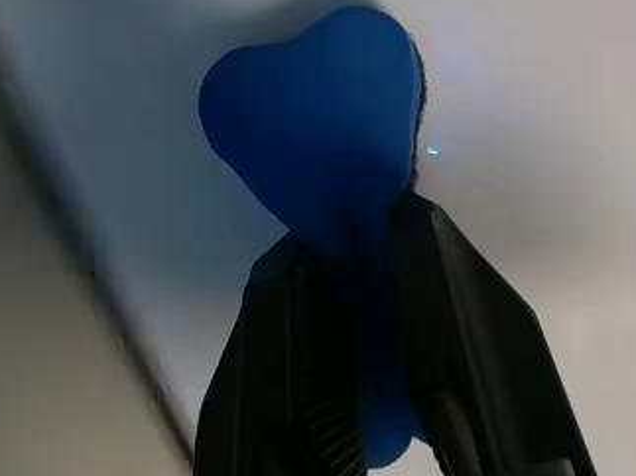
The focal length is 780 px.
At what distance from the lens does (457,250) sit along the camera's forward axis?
109 millimetres

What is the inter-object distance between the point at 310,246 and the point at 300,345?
0.027 metres

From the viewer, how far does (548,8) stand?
0.135 m

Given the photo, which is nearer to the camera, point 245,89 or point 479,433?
point 479,433

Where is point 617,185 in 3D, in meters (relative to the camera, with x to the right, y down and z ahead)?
(0.057, -0.010, 0.146)

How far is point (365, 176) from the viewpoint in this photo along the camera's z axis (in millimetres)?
128

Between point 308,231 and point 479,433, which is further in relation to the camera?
point 308,231

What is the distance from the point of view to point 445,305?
98mm

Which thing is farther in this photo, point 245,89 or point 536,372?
point 245,89

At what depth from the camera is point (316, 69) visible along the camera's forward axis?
126 millimetres

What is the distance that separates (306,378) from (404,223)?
0.030 metres

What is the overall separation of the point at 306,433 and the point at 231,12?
87 millimetres

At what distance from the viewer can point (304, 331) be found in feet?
0.352

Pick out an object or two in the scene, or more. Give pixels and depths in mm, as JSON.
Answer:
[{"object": "eraser", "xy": [318, 128], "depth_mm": 127}]

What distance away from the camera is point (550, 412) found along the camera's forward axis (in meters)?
0.086

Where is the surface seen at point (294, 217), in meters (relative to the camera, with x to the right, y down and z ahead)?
(-0.004, -0.004, 0.129)

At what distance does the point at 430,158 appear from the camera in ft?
0.495
